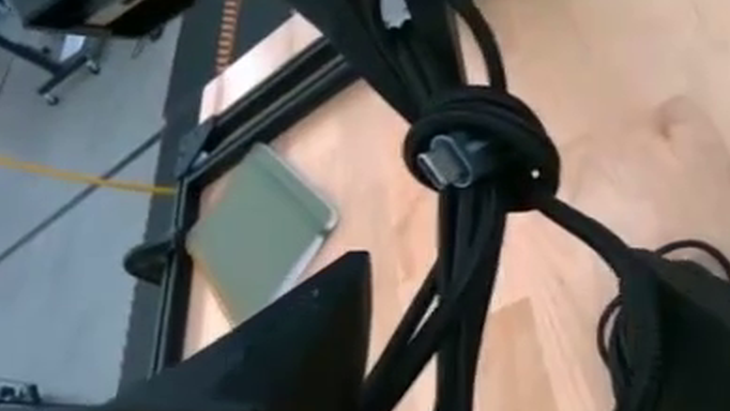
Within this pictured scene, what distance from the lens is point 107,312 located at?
8.661 feet

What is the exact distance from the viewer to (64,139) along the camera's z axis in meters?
4.055

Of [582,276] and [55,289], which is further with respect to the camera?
[55,289]

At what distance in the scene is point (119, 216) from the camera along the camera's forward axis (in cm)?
298.0

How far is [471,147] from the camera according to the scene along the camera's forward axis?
13.0 centimetres

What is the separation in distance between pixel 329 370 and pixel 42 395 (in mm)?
3027

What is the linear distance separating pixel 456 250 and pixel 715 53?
304 millimetres

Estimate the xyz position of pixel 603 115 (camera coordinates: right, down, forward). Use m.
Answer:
(0.155, -0.058, 0.376)

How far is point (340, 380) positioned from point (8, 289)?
153.95 inches

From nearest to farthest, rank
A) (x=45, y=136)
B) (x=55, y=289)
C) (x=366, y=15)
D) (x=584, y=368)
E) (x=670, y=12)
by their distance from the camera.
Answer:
(x=366, y=15) < (x=584, y=368) < (x=670, y=12) < (x=55, y=289) < (x=45, y=136)

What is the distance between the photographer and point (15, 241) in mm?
3694

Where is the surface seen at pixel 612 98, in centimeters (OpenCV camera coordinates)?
(16.2, -7.0, 37.6)

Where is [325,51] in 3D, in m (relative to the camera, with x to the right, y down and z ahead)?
(-0.038, -0.156, 0.618)

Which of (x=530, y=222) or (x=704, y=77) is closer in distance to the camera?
(x=704, y=77)

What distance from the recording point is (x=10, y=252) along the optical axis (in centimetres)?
373.7

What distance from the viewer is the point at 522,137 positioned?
0.126 m

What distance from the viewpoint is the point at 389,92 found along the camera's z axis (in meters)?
0.171

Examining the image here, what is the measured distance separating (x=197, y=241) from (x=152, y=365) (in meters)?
0.123

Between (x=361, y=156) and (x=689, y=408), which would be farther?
(x=361, y=156)

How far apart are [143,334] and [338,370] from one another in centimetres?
242.7

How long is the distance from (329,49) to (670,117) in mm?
364

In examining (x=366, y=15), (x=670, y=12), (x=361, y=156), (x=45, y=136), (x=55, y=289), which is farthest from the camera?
(x=45, y=136)

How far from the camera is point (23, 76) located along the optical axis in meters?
5.330
